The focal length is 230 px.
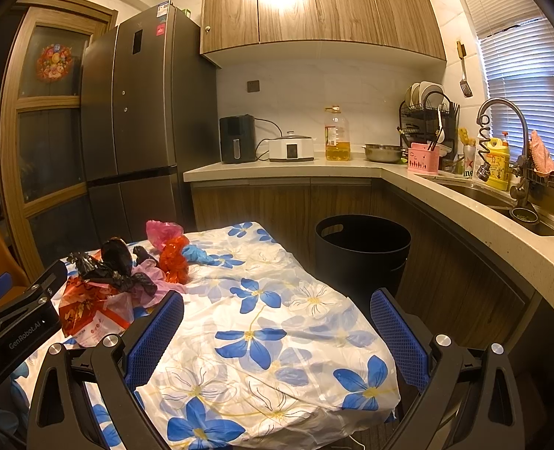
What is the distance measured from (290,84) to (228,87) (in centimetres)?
44.4

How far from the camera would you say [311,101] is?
55.34 inches

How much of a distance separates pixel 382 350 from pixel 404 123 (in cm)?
159.2

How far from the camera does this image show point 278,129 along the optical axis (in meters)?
1.48

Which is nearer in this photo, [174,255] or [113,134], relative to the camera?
[174,255]

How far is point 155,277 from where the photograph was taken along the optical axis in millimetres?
366

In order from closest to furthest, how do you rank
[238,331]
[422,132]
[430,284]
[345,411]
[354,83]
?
[345,411] < [238,331] < [430,284] < [422,132] < [354,83]

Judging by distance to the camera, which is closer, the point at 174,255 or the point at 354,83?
the point at 174,255

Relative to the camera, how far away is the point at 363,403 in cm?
22.3

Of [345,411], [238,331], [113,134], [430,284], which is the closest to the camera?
[345,411]

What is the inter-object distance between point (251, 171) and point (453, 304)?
3.157ft

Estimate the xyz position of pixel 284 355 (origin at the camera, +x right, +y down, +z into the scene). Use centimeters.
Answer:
(1.0, 18.3, 28.6)

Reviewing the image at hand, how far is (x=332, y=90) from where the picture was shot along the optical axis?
1361 mm

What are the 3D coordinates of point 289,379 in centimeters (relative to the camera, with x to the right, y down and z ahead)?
(1.7, 20.4, 25.3)

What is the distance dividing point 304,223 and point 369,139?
851 mm

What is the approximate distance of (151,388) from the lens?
21.0cm

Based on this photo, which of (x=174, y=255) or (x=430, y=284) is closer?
(x=174, y=255)

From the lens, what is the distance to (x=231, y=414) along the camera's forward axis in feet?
0.68

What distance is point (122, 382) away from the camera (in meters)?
0.04

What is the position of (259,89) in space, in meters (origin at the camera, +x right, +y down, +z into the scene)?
(-0.121, -0.957, 1.413)

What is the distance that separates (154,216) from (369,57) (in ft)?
5.48

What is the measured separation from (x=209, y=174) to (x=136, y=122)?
47.9 centimetres

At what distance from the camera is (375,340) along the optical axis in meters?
0.29
